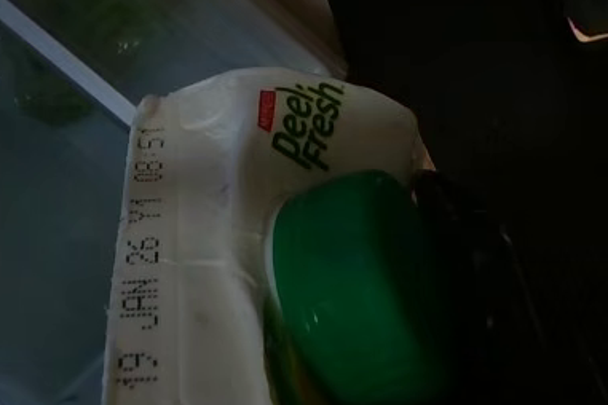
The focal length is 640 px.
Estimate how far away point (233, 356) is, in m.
0.066
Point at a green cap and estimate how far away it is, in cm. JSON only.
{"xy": [356, 276], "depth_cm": 6.6}
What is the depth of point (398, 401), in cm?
6.5
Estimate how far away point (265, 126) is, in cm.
8.4
